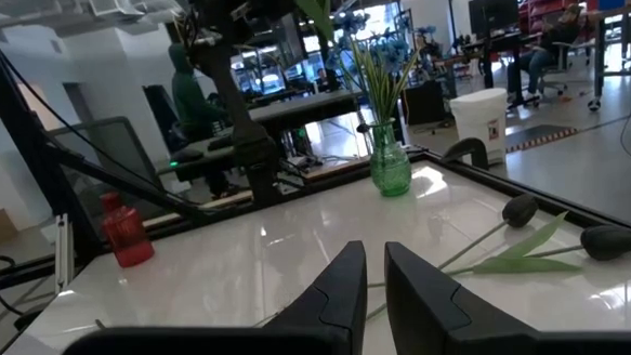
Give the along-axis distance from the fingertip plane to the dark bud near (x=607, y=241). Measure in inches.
8.3 in

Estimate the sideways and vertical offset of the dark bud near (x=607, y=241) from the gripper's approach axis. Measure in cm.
Right: 25.4 cm, then down: 11.1 cm

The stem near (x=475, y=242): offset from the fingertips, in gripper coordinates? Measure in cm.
Right: 15.3 cm, then down: 15.2 cm, then forward: 28.6 cm

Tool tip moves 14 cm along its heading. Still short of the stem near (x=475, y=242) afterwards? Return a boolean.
True

